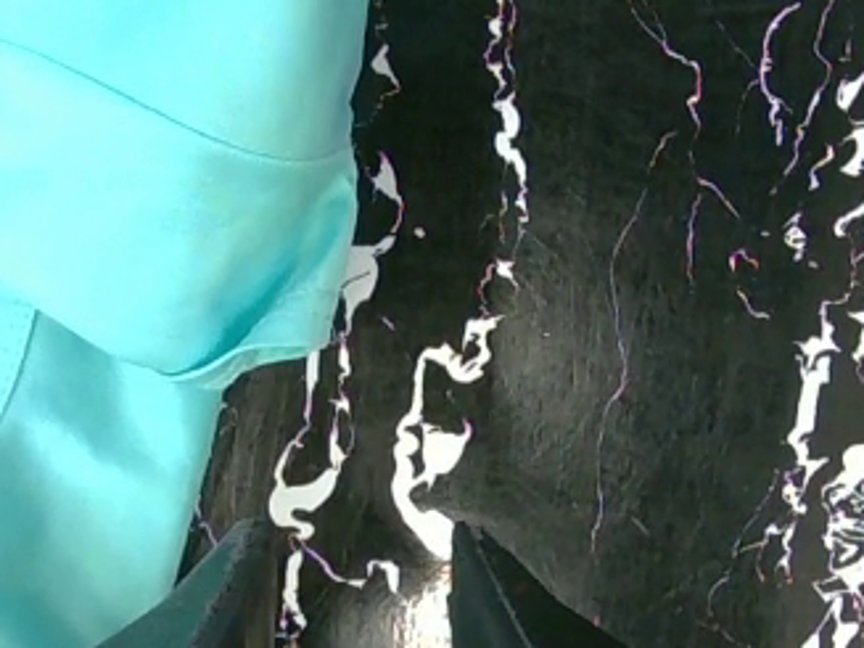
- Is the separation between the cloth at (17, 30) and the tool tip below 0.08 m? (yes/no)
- no
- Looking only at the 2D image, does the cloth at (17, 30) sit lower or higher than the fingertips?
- higher
